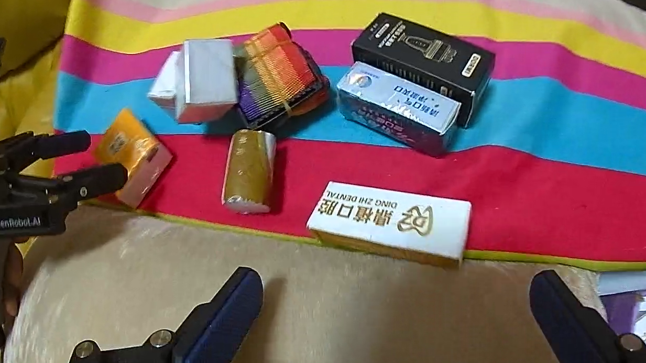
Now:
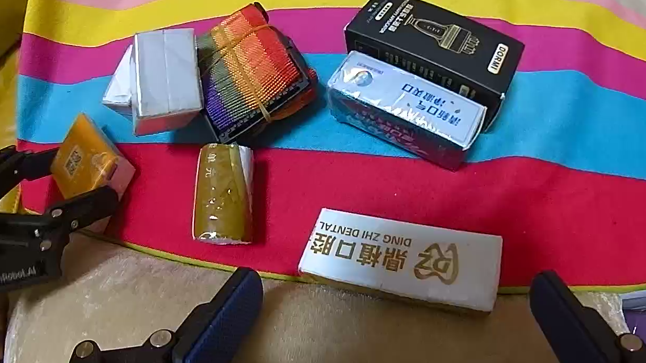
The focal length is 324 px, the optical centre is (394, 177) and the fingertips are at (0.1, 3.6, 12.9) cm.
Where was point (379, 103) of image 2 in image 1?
[375, 100]
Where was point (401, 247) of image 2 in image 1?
[388, 208]
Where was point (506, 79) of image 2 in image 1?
[477, 81]
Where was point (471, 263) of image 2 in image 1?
[443, 221]
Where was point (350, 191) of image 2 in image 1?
[352, 171]
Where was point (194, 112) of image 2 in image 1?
[230, 104]
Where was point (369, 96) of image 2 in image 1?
[368, 95]
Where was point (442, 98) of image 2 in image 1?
[425, 96]
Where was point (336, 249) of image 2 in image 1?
[337, 210]
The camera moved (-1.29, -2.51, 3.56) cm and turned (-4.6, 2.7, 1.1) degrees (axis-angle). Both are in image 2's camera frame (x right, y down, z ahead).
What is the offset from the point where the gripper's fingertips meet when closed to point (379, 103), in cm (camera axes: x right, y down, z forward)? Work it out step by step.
Match in image 1: (375, 100)
Lens distortion: small
With the camera's turn undone = (375, 100) rotated by (4.6, -2.7, -1.1) degrees = (357, 72)
Parallax in y = 72 − 103 = -31 px
Pixels from centre = 72 − 177 = -105 px
Depth = (focal length × move down − pixels from centre × move ahead) ÷ parallax = (324 × (-2.51) − (-105) × 3.56) ÷ (-31) = (-813.24 − (-373.8)) ÷ (-31) = -439.44 ÷ (-31) = 14.2 cm
Right of the camera = (x − centre x) × depth ÷ focal length = (379 − 394) × 14.2 ÷ 324 = -0.7 cm
Down from the camera = (y − centre y) × depth ÷ focal length = (103 − 177) × 14.2 ÷ 324 = -3.2 cm
From the fingertips = (right, down, depth) − fingertips = (-0.7, -3.2, 14.2) − (0.1, 3.6, 12.9) = (-0.8, -6.8, 1.3) cm
Between the fingers? no
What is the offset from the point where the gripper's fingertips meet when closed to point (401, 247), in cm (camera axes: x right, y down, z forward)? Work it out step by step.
Match in image 1: (388, 208)
Lens distortion: small
With the camera's turn undone = (388, 208) rotated by (4.6, -2.7, -1.1) degrees = (373, 182)
Parallax in y = 182 − 247 = -65 px
Pixels from centre = 182 − 177 = 5 px
Depth = (focal length × move down − pixels from centre × move ahead) ÷ parallax = (324 × (-2.51) − 5 × 3.56) ÷ (-65) = (-813.24 − 17.8) ÷ (-65) = -831.04 ÷ (-65) = 12.8 cm
Right of the camera = (x − centre x) × depth ÷ focal length = (401 − 394) × 12.8 ÷ 324 = 0.3 cm
Down from the camera = (y − centre y) × depth ÷ focal length = (247 − 177) × 12.8 ÷ 324 = 2.8 cm
From the fingertips = (right, down, depth) − fingertips = (0.3, 2.8, 12.8) − (0.1, 3.6, 12.9) = (0.2, -0.8, -0.1) cm
Between the fingers? yes
